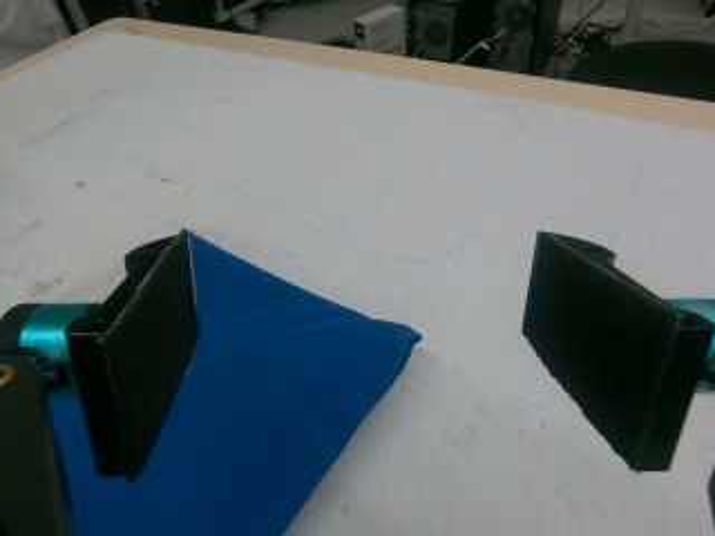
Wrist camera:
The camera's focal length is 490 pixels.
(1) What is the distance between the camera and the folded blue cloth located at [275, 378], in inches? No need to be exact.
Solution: Roughly 9 inches from the viewpoint.
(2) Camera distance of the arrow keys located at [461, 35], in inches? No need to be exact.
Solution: This photo doesn't show any arrow keys.
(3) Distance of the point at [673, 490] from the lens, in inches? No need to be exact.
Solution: It's about 8 inches away.
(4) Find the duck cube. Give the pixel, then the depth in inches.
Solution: I can't find the duck cube in this picture.
